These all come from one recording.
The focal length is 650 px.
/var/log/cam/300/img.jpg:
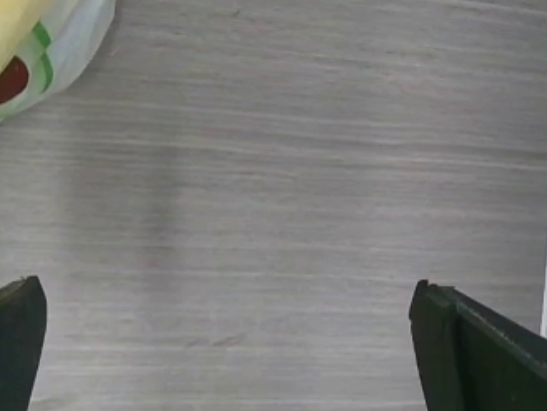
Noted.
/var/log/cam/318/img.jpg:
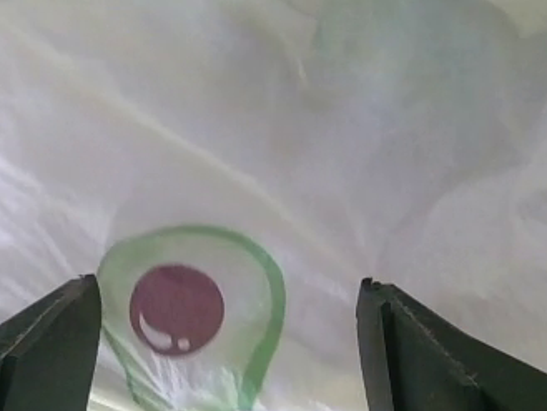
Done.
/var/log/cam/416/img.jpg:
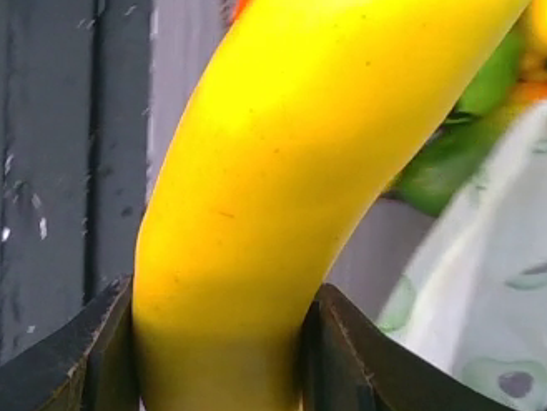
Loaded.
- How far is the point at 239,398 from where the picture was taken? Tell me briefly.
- That's 12.7 centimetres.
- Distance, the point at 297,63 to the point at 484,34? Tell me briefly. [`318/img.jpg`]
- My estimate is 4.3 centimetres.
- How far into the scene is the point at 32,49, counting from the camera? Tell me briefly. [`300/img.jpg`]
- Maybe 23.6 centimetres.
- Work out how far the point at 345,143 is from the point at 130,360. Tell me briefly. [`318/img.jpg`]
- The distance is about 7.6 centimetres.
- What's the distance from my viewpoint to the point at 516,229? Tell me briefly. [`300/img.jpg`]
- 38.4 centimetres from the camera.
